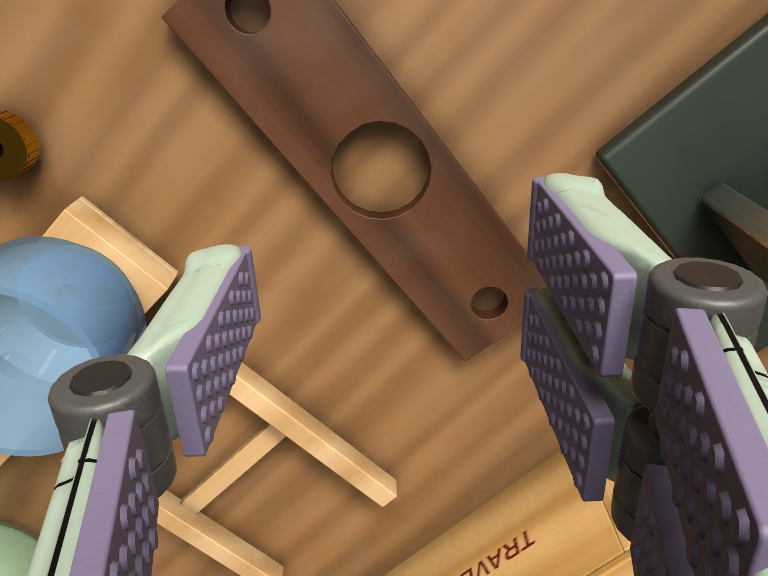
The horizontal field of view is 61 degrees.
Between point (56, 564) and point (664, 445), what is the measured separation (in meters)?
0.07

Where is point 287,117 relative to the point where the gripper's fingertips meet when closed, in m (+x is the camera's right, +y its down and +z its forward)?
(-0.043, -0.078, 0.148)

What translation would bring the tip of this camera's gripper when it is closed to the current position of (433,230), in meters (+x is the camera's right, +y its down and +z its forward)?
(0.021, -0.032, 0.171)

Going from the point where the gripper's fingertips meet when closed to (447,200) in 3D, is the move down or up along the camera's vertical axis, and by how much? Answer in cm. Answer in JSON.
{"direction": "up", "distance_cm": 4.5}

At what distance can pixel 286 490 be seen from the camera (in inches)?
15.11

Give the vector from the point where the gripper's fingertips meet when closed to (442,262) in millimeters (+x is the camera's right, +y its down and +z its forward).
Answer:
(26, -17, 178)

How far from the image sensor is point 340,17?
0.855ft

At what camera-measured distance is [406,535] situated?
0.40 meters

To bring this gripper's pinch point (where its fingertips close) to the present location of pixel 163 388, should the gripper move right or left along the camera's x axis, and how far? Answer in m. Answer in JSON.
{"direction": "left", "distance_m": 0.038}

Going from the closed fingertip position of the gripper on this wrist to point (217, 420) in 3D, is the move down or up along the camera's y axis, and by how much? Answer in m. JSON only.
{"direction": "down", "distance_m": 0.018}

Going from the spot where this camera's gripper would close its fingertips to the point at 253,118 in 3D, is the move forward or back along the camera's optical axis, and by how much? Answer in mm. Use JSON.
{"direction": "forward", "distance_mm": 148}

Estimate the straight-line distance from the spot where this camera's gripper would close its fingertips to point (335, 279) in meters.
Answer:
0.20

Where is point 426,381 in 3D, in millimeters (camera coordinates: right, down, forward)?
(23, 51, 351)

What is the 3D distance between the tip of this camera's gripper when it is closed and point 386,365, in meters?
0.22

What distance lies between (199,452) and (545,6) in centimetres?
23.8

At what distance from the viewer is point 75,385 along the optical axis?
0.305 feet

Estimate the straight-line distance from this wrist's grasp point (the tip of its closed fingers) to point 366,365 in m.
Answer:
0.22

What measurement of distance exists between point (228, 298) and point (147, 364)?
27 mm

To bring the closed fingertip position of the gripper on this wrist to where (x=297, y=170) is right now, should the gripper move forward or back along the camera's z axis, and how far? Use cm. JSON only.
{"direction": "forward", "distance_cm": 15.8}

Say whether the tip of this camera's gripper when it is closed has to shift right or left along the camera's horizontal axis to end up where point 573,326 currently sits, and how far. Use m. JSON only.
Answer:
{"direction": "right", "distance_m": 0.031}
